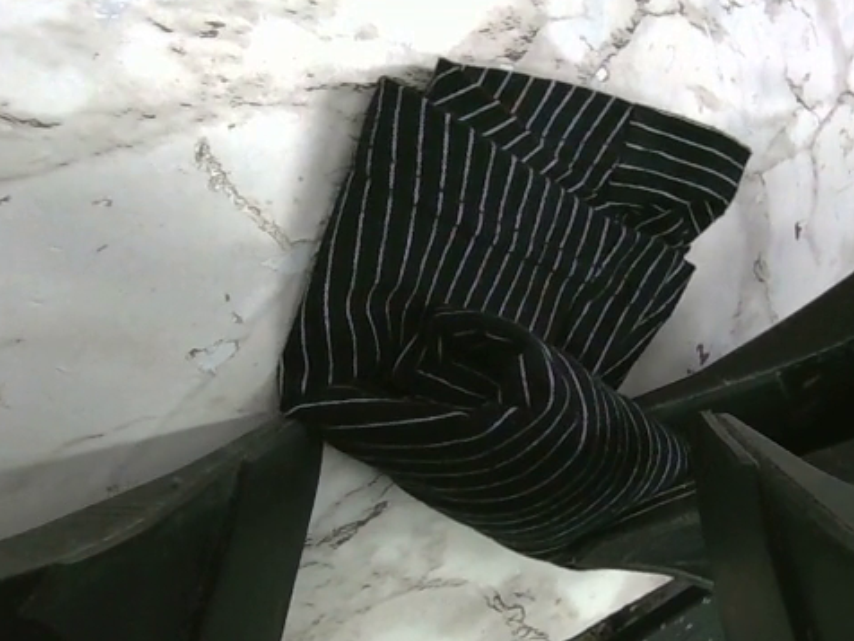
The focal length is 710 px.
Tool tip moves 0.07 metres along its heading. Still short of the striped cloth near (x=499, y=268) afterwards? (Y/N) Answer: N
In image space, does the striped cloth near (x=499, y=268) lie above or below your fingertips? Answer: above
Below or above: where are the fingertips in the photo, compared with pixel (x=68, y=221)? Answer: below
